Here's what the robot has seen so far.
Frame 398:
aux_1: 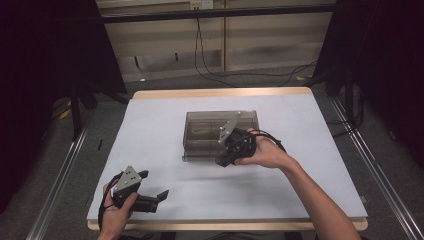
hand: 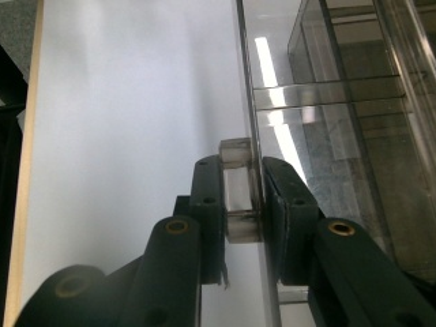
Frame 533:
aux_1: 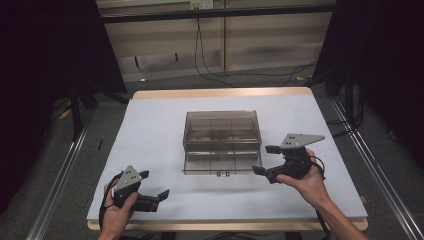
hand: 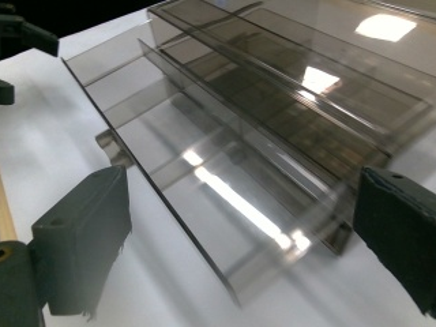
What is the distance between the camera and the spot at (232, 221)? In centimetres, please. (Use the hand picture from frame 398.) The spot at (232, 221) sits about 9.3cm away.
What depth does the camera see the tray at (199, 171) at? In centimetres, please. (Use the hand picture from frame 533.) Somewhere near 26.7cm.
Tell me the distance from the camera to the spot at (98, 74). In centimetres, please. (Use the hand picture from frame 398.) Depth: 21.8cm.
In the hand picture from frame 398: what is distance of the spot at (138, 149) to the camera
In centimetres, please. The camera is 19.9cm from the spot at (138, 149).
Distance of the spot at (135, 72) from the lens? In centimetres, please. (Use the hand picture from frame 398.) I'd estimate 21.7cm.
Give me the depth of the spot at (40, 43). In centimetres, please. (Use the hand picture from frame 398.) I'd estimate 23.2cm.
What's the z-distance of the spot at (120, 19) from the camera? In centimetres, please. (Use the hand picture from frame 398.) Approximately 23.2cm.
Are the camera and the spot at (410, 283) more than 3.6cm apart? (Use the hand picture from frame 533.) yes
